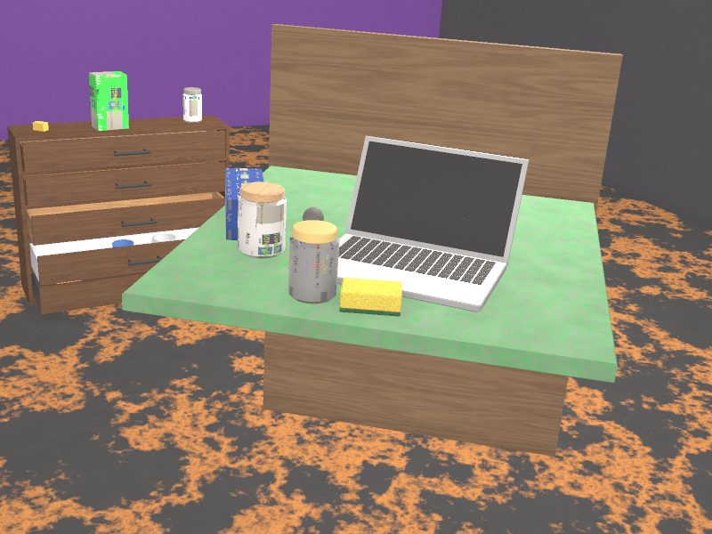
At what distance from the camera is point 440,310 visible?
1.351m

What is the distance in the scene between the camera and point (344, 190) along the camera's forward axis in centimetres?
189.4

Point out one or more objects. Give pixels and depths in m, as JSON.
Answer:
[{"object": "jar", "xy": [313, 262], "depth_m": 1.312}]

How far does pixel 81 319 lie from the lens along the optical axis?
2738mm

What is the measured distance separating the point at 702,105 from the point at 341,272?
9.854ft

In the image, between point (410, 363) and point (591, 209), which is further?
point (410, 363)

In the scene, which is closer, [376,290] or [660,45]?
[376,290]

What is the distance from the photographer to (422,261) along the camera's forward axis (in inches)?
59.09

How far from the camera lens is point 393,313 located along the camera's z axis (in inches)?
51.89

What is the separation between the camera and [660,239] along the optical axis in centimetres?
376.5

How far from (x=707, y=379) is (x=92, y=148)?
6.491 feet

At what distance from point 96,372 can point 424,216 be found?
1.265 metres

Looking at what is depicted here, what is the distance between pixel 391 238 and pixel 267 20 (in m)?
3.785

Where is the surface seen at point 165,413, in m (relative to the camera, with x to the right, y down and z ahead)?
(-0.489, 0.375, 2.265)

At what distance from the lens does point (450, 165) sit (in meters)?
1.565

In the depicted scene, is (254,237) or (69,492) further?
(69,492)

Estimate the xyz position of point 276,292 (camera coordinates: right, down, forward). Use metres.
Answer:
(-0.124, 0.040, 1.376)

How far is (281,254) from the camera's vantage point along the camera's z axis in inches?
60.18
